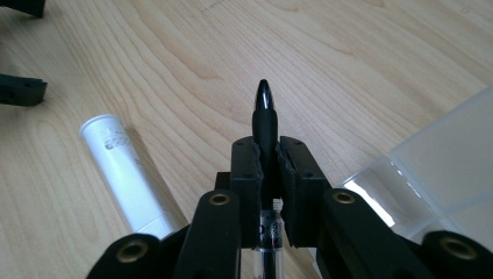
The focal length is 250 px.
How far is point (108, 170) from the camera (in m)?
0.150
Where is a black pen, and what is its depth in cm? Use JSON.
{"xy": [264, 116], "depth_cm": 10.4}
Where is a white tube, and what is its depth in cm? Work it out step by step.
Position in the image: (124, 169)
Endpoints: (111, 187), (143, 169)
Size in pixels = √((143 - 111)² + (187 - 169)²) = 37 px
Real size ≈ 2.0 cm
Distance = focal length · real size / size in pixels = 250 · 2.0 / 37 = 13.5 cm
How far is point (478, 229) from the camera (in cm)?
15.3
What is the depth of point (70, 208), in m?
0.163
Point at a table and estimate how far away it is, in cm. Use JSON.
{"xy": [359, 64], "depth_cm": 20.0}
